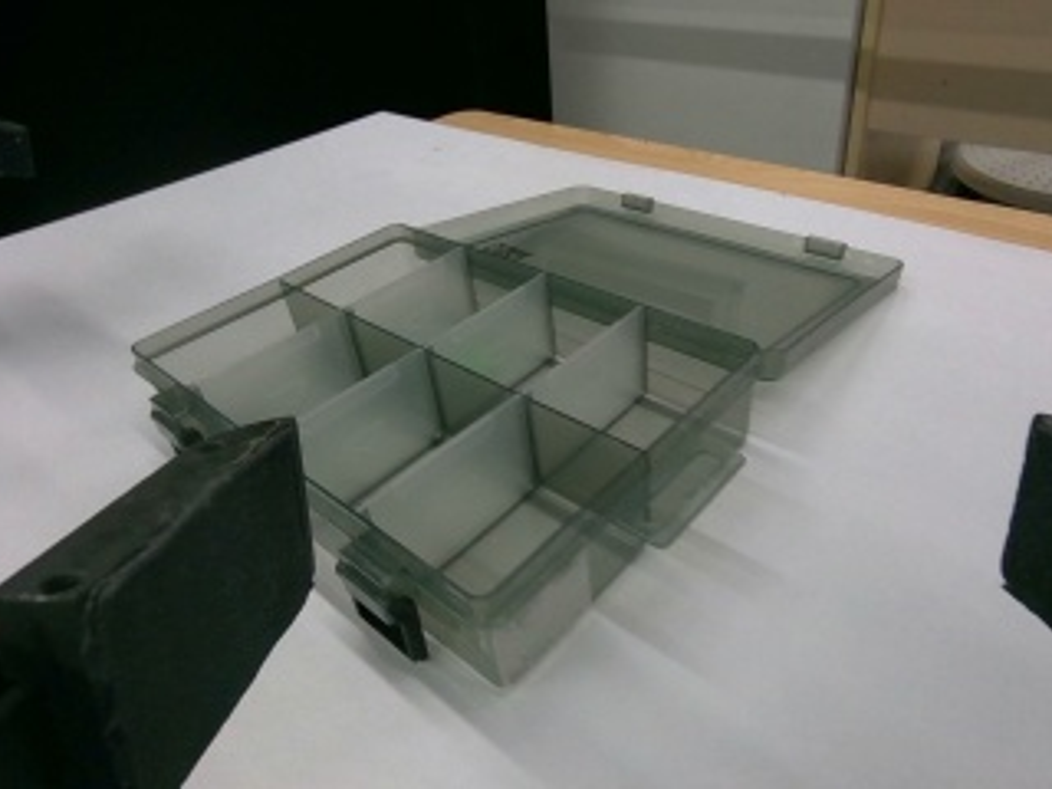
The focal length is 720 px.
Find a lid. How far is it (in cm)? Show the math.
Position in the image: (754, 281)
Opposite edges: (436, 225), (846, 319)
Size in the image = √((846 - 436)² + (319 - 225)²) = 421 px
True size ≈ 20.4 cm
Depth = focal length × true size / size in the image = 720 × 20.4 / 421 = 34.9 cm
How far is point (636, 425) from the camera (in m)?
0.270
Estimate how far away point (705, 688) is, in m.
0.185
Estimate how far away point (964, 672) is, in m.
0.182
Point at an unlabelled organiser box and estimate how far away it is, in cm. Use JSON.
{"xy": [517, 402], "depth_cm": 22.1}
